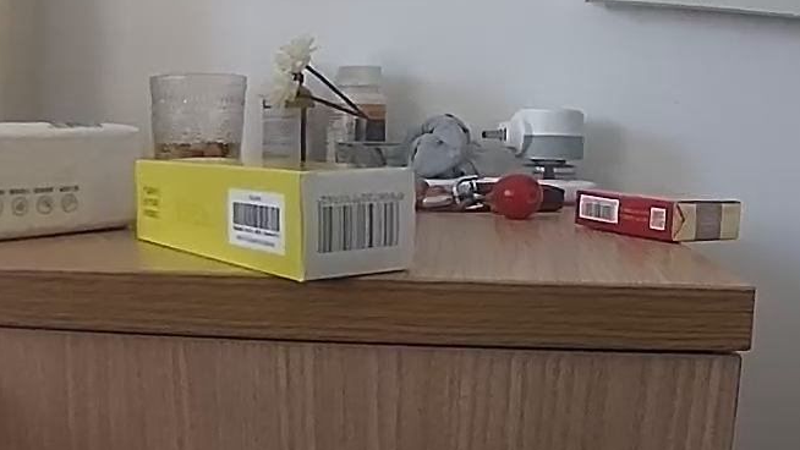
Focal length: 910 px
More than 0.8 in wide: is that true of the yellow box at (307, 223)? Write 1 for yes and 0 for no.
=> 1
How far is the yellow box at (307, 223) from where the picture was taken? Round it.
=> 12 in
